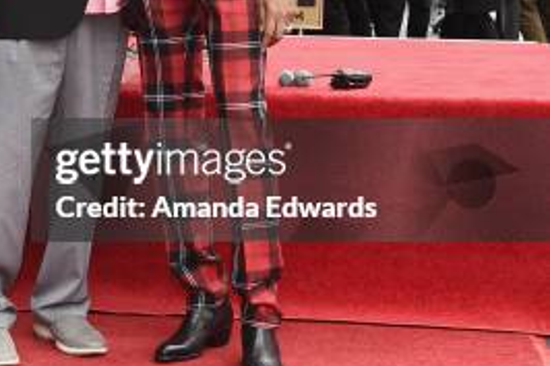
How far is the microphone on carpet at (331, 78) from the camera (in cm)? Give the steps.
Endpoints: (277, 80), (372, 80)
Real size ≈ 27.9 cm
Size in the image = 372 - 277 = 95 px
Focal length ≈ 1530 px
Distance = focal length × real size / size in the image = 1530 × 27.9 / 95 = 449.3 cm
